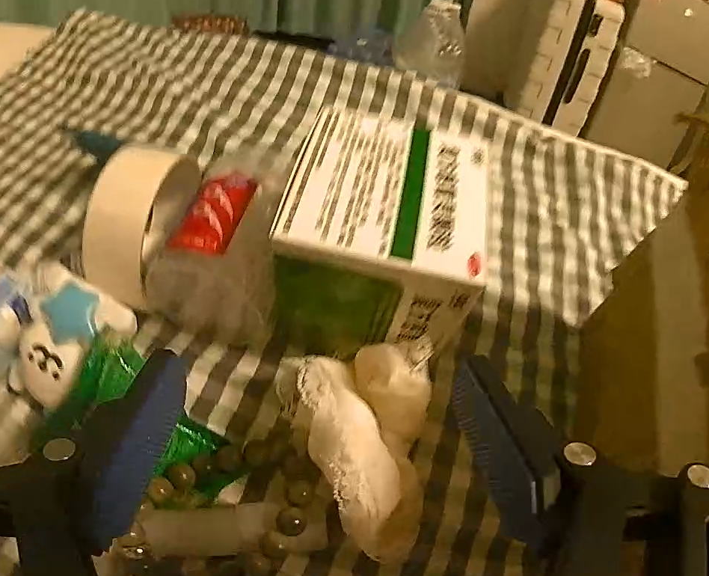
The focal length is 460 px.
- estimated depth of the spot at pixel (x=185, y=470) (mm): 170
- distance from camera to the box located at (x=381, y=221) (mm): 162
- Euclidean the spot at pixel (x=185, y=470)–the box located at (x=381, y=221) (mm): 125
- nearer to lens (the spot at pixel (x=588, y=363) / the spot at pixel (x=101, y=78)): spot at pixel (x=588, y=363)
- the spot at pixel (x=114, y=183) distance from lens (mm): 177
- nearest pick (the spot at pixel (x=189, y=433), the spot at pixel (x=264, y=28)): spot at pixel (x=189, y=433)
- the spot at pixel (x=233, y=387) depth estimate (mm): 209
